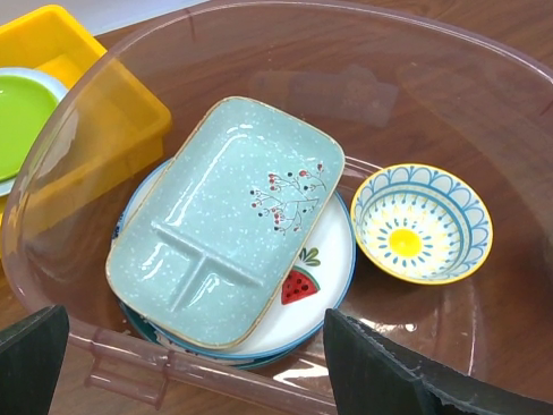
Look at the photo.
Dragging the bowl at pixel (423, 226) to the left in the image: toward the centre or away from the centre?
toward the centre
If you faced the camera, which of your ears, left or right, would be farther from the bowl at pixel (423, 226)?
right
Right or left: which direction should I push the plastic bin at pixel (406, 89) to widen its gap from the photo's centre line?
right
